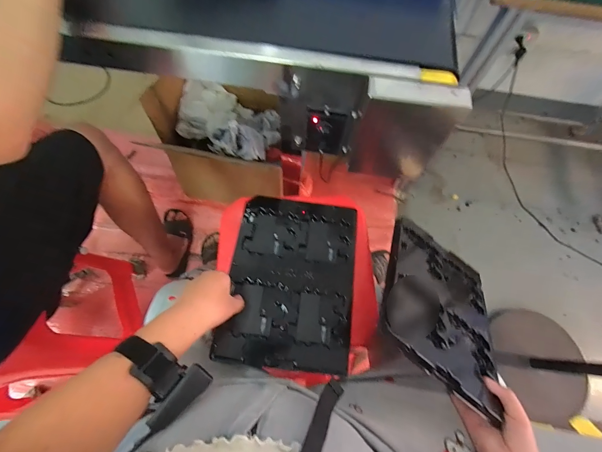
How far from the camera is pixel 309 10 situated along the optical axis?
2.184 feet

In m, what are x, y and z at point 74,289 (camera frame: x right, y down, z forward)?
(-0.803, 0.225, 0.995)

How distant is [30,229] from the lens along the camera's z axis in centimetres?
47.7

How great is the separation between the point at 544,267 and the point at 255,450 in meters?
1.366

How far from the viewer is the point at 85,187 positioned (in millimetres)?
574

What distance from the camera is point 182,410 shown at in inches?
12.23

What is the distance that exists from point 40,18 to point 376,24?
650 millimetres

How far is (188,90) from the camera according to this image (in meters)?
0.915

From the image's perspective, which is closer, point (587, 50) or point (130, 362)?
point (130, 362)

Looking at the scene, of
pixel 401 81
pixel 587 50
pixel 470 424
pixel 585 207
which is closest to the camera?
pixel 401 81

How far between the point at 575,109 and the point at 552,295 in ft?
2.787

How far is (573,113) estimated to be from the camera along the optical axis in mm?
1284

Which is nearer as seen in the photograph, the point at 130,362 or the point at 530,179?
the point at 130,362

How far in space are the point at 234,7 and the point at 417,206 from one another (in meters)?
0.967

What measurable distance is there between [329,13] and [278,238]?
56.6cm

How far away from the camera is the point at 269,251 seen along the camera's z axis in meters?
0.505

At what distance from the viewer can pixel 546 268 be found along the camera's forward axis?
1.138 metres

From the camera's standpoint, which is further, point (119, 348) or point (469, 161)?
point (469, 161)

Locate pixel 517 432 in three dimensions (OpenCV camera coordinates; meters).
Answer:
(0.281, 0.267, 0.363)

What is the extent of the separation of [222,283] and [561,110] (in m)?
1.688

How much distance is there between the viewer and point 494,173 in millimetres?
1216

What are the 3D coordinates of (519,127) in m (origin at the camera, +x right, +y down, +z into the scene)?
(1.088, -0.490, 1.395)

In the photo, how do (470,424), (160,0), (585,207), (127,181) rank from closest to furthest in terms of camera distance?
(470,424) < (160,0) < (127,181) < (585,207)
